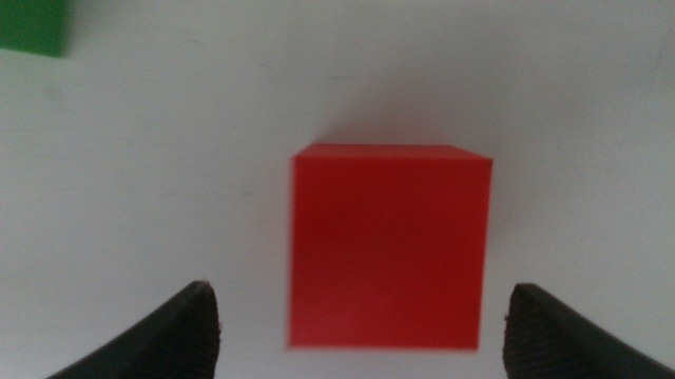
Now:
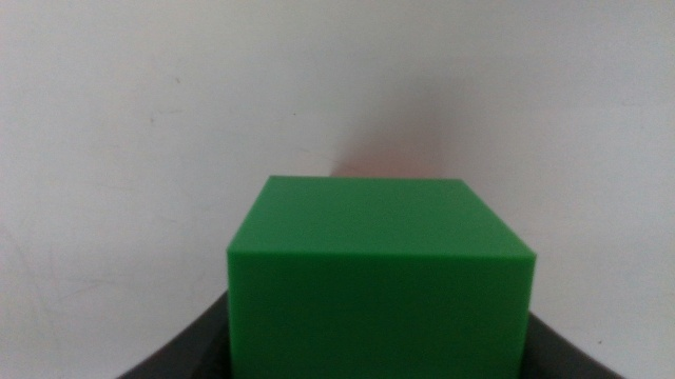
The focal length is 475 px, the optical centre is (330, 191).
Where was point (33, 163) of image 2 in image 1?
out of view
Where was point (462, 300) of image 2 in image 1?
moved
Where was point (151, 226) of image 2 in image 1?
out of view
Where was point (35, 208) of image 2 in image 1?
out of view
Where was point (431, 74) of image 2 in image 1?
out of view
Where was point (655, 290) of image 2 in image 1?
out of view
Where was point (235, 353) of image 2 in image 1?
on the gripper
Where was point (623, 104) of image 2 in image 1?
out of view
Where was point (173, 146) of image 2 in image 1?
out of view
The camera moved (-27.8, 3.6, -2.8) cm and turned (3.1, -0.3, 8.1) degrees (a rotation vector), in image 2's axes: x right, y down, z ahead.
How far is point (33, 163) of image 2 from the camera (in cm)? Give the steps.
Same point in image 1: out of view, so can't triangulate
Depth ≈ 20.2 cm
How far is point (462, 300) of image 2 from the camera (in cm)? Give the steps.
Same point in image 1: it moved, so can't triangulate
Depth ≈ 8.4 cm
